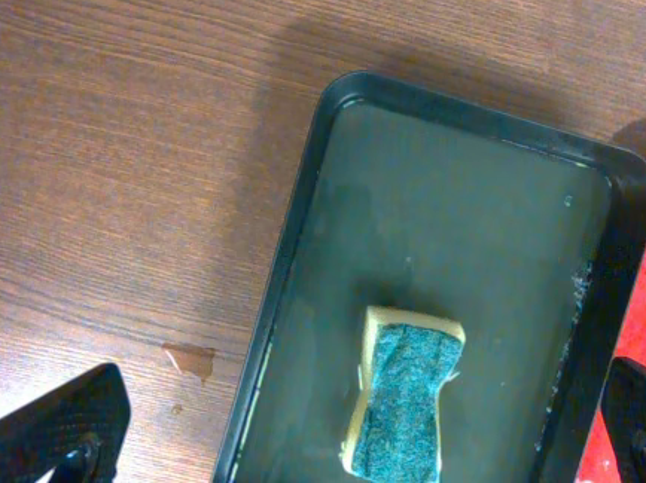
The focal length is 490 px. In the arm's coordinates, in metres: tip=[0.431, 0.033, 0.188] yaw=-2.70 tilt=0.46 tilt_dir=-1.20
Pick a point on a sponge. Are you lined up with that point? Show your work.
Sponge: at (413, 348)
Spot straight below the gripper: (356, 272)
Gap right in the image ≈ 0.030 m
Gap up in the image ≈ -0.039 m
Image right, in the arm's axes = (cos(yaw), sin(yaw)) = (cos(-2.70), sin(-2.70)) = (-0.904, -0.427)
Image up, in the arm's axes = (-sin(yaw), cos(yaw)) = (0.427, -0.904)
Move = gap right × image right + gap up × image up = 0.030 × (-0.904, -0.427) + (-0.039) × (0.427, -0.904) = (-0.044, 0.022) m
Target = tip + move = (0.431, 0.033) + (-0.044, 0.022) = (0.387, 0.055) m
Length of the move = √((-0.044)² + 0.022²) = 0.049 m
Lined up (within 0.02 m)? 0.049 ≥ 0.02, so no
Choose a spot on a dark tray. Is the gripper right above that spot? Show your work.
Dark tray: at (468, 217)
Spot straight below the gripper: (356, 272)
Gap right in the image ≈ 0.066 m
Gap up in the image ≈ 0.034 m
Image right, in the arm's axes = (cos(yaw), sin(yaw)) = (cos(-2.70), sin(-2.70)) = (-0.904, -0.427)
Image up, in the arm's axes = (-sin(yaw), cos(yaw)) = (0.427, -0.904)
Move = gap right × image right + gap up × image up = 0.066 × (-0.904, -0.427) + 0.034 × (0.427, -0.904) = (-0.045, -0.059) m
Target = tip + move = (0.431, 0.033) + (-0.045, -0.059) = (0.386, -0.026) m
Length of the move = √((-0.045)² + (-0.059)²) = 0.074 m
Lined up (within 0.02 m)? 0.074 ≥ 0.02, so no
